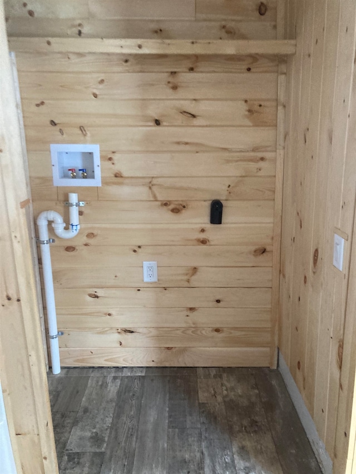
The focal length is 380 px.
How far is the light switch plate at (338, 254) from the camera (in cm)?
134.4
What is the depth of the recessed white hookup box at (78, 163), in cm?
203.7
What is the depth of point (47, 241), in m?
2.06
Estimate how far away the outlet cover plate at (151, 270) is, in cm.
214.8
